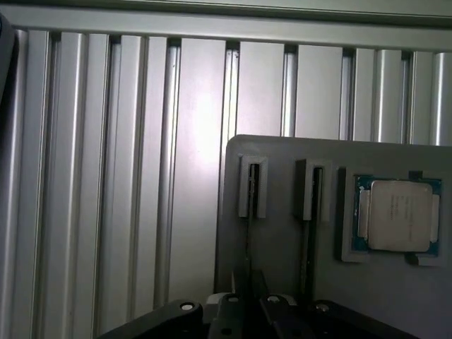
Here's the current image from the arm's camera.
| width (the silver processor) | 0.051 meters |
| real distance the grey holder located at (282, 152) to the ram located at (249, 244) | 0.063 meters |
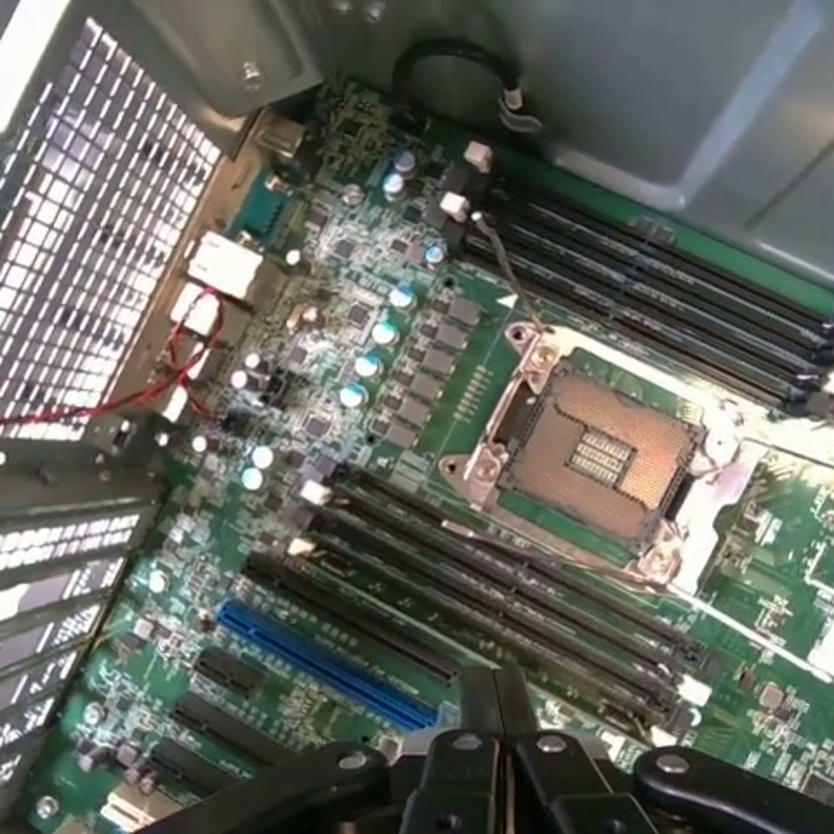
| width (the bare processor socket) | 0.060 meters |
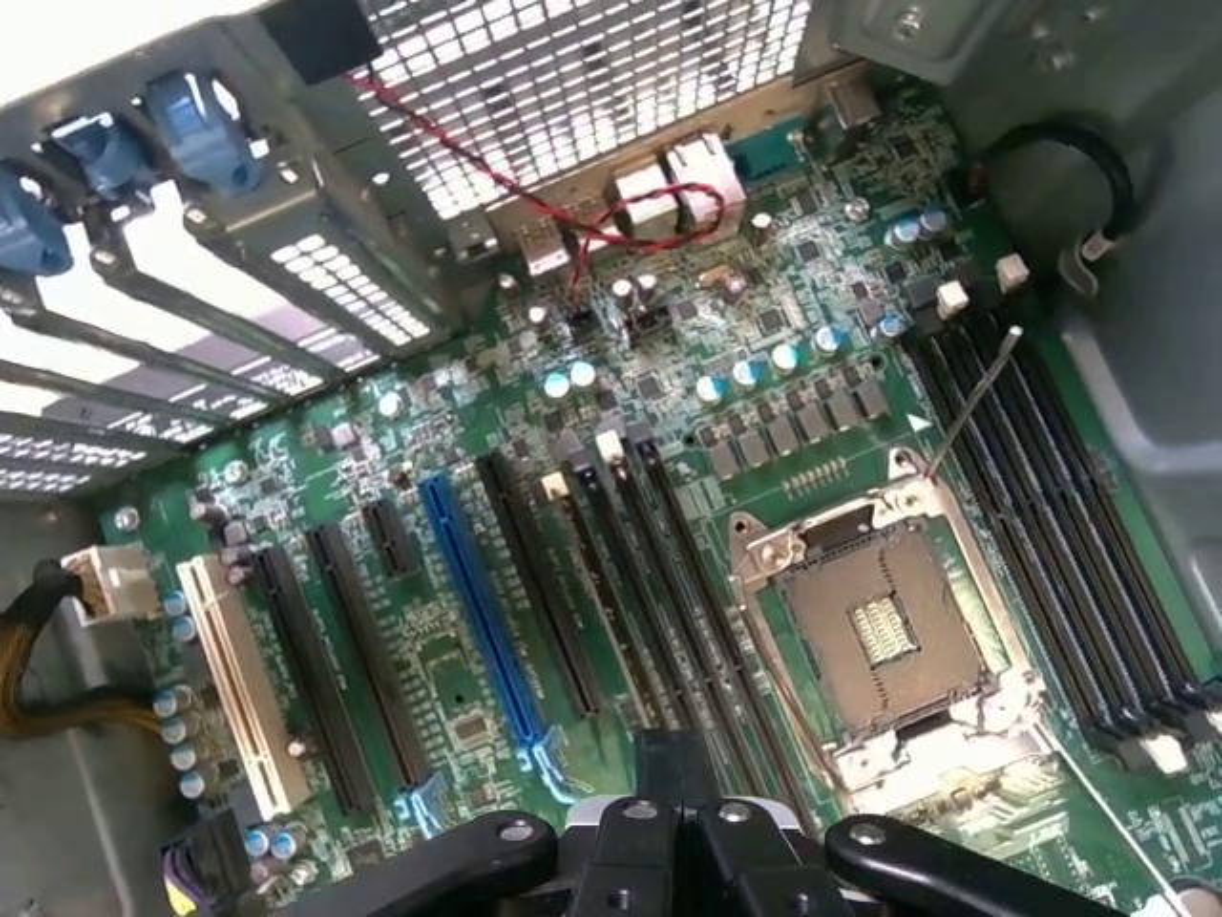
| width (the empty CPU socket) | 0.049 meters |
